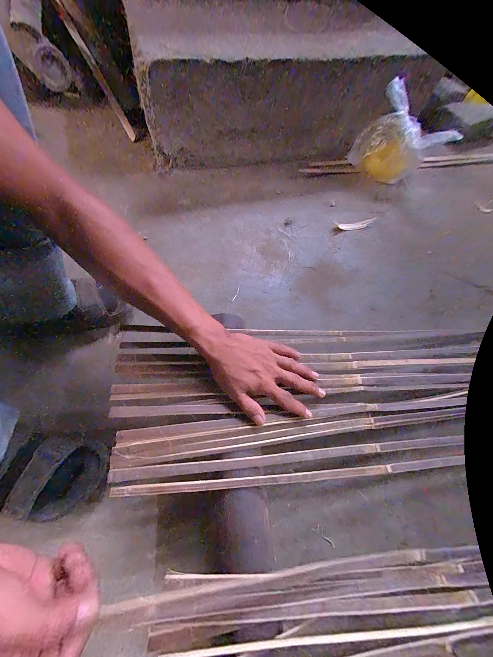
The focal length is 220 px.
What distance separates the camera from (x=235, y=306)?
18.30 inches

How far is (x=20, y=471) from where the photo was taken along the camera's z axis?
0.970 ft

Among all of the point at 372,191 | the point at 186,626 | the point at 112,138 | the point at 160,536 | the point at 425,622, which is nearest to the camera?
the point at 186,626

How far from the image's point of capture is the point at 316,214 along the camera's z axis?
1.837 feet

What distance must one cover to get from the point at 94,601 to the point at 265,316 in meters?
0.403

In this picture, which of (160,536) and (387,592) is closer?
(387,592)

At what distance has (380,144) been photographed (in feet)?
1.783

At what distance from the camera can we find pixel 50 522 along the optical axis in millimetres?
294

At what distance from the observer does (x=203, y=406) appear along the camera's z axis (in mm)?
293

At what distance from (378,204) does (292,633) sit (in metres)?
0.785

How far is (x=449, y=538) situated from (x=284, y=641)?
281 mm

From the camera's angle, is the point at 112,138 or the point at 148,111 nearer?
the point at 148,111

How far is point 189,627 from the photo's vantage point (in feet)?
0.693

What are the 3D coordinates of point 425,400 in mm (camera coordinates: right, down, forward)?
(280, 112, 350)

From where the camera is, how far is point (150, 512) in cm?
32.6

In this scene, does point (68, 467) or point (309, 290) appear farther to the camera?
point (309, 290)

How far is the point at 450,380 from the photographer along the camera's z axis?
373 millimetres

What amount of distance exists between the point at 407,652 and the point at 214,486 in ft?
0.871

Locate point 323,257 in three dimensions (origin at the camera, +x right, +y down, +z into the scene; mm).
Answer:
(181, -167, 526)

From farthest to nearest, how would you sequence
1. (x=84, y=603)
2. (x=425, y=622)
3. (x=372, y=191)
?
(x=372, y=191), (x=425, y=622), (x=84, y=603)

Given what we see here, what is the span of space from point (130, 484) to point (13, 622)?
108 mm

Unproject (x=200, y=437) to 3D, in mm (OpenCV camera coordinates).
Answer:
(-57, 135, 278)

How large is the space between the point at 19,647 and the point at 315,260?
612 millimetres
